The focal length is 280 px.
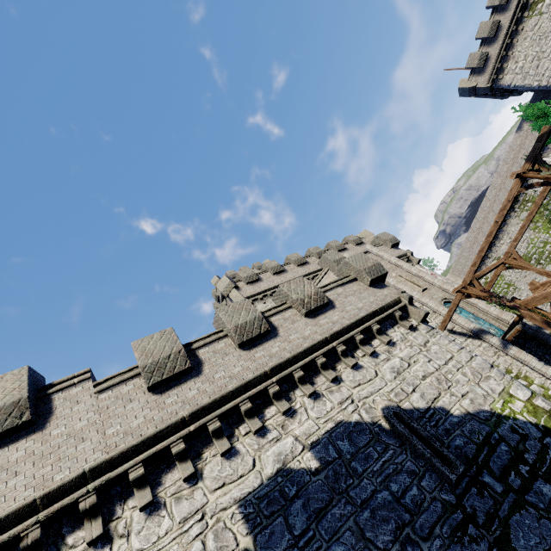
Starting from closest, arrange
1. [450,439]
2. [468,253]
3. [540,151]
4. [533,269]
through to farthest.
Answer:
[450,439] < [540,151] < [533,269] < [468,253]

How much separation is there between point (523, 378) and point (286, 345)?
13919 mm

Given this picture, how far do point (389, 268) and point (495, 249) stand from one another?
82.0 ft

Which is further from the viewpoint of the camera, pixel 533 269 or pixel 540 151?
pixel 533 269

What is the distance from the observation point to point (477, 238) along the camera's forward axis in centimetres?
3850

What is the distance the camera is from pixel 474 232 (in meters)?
38.6

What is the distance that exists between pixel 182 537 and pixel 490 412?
9.19 meters

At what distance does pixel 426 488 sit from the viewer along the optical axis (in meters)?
6.86

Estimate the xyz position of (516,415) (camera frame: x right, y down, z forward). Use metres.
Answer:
(7.51, 4.35, 8.56)

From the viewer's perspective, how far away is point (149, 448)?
7.00 m

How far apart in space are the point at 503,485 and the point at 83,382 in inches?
464

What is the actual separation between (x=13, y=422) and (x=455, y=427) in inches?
473

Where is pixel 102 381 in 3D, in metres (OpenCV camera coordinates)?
(-5.28, 3.24, 8.38)

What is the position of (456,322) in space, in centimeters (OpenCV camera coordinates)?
(1159, 300, 1762)

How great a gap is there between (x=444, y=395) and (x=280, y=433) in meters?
5.57

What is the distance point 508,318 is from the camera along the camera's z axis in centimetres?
1786

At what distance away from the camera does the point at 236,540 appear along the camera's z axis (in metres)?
5.93

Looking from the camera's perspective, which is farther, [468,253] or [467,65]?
[468,253]

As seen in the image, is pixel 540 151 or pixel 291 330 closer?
pixel 291 330

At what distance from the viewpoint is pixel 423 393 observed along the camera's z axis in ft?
29.7

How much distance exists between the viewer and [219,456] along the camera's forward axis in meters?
7.25

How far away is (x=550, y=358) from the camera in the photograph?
15758mm

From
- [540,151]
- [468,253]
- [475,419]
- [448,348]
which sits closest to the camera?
[475,419]
